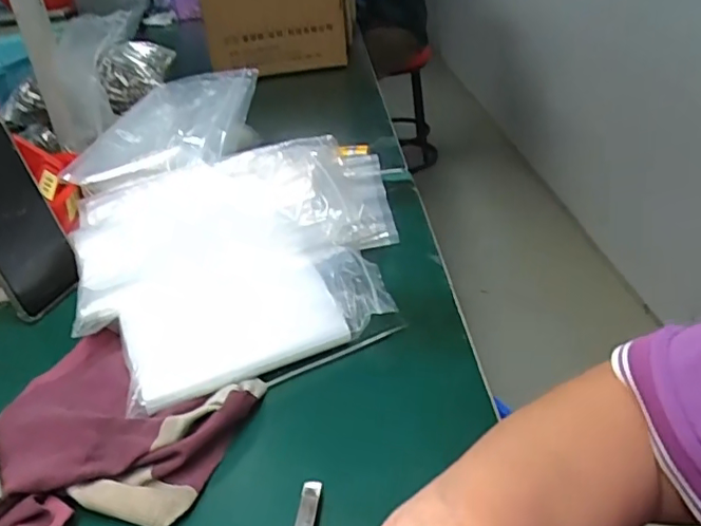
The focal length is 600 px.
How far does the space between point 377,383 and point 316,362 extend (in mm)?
51

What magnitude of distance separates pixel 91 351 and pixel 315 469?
0.215 meters

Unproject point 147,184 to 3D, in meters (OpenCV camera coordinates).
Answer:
(-0.203, -0.078, 0.586)

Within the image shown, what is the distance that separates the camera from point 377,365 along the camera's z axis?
0.421 meters

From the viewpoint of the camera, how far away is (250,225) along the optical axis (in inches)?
19.50

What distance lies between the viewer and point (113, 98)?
2.528ft

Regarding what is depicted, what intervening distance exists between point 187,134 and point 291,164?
15.4cm

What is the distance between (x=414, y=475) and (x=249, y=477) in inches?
3.72

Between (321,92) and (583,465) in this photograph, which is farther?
(321,92)

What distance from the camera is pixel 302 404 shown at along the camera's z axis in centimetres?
39.1

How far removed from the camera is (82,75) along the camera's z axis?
0.717 m

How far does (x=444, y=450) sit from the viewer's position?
348 millimetres

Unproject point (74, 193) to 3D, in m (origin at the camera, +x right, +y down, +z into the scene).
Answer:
(-0.284, -0.071, 0.599)

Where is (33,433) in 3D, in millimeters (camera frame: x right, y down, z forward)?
(-193, 104, 354)

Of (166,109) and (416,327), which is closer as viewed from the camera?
(416,327)

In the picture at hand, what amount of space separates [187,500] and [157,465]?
0.029m

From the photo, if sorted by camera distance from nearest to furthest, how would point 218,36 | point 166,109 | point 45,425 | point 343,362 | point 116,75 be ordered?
point 45,425 < point 343,362 < point 166,109 < point 116,75 < point 218,36

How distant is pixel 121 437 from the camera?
0.358m

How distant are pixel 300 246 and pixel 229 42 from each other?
0.747 m

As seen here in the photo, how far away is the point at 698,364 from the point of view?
1.013 ft

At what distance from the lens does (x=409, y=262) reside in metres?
0.527

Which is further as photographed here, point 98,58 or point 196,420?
point 98,58

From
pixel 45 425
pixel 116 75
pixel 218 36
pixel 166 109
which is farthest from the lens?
pixel 218 36
